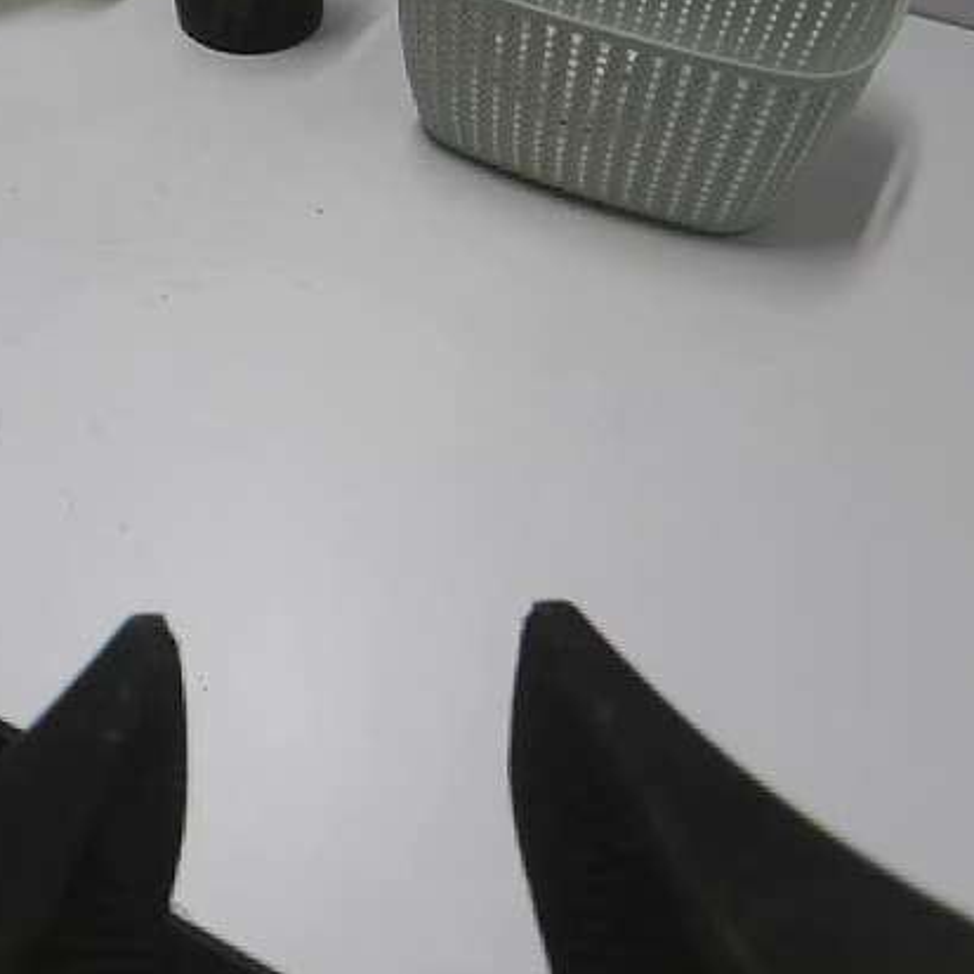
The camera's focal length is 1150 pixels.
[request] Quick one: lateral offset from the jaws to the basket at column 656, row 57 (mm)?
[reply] 125 mm to the right
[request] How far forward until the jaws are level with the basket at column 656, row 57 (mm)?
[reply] 377 mm
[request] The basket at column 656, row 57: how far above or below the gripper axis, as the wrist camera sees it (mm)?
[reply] 28 mm up
